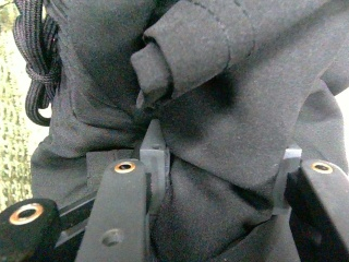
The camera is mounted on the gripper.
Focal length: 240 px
Query: point (x=131, y=244) vs point (x=170, y=185), which is further away
Tell me briefly.
Result: Point (x=170, y=185) is deeper.
Query: What depth would a depth sensor at the camera report for the black cloth at pixel (x=220, y=109)? Tell me briefly.
Result: 7.9cm or so.
Query: How far back from the lens is point (x=346, y=96)? Tell me briefly.
Result: Looks like 29.9cm.
Query: I'd like the distance from the camera to point (x=253, y=70). Tell me briefly.
Result: I'd estimate 7.1cm.
Query: Estimate the distance from the camera to point (x=175, y=199). Tell me briefly.
Result: Its depth is about 8.7cm.
Query: Which lies at a shorter distance from the camera: point (x=119, y=101) or point (x=17, y=100)? Tell me briefly.
Result: Should be point (x=119, y=101).
Query: Between the black cloth at pixel (x=220, y=109) and point (x=119, y=101), how far is it? Tell me briefly.
Result: 3.8cm
